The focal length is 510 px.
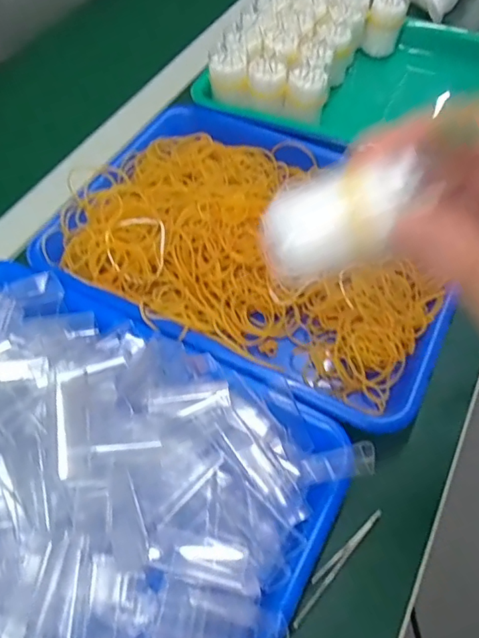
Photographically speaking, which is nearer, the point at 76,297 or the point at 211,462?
the point at 211,462

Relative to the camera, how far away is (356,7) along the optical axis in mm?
564

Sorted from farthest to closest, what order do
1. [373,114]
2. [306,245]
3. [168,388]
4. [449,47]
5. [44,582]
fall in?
[373,114], [449,47], [168,388], [44,582], [306,245]

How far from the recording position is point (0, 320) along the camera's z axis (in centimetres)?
37.7

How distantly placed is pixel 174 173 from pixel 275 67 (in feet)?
0.48

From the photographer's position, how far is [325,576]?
309mm

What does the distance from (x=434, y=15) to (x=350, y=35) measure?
0.708 ft

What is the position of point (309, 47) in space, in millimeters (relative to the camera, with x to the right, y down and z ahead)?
(70, -273, 512)

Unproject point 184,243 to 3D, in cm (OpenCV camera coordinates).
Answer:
(-4.4, -6.0, 40.9)

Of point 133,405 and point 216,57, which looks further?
point 216,57

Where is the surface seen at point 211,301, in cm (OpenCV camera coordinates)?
(-2.2, -1.4, 39.2)

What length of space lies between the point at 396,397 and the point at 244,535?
0.490 ft

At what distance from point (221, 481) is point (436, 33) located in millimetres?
566

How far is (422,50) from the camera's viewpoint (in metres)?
0.61

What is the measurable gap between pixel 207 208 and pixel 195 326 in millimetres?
106

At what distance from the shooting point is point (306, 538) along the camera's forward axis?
30.4cm

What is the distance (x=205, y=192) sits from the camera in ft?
1.44

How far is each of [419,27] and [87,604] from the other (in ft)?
2.15

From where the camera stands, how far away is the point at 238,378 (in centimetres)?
35.8

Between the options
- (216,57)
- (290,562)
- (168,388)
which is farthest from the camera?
(216,57)

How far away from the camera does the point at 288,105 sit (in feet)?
1.69

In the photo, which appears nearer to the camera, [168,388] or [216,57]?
[168,388]

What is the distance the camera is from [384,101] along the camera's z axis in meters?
0.66
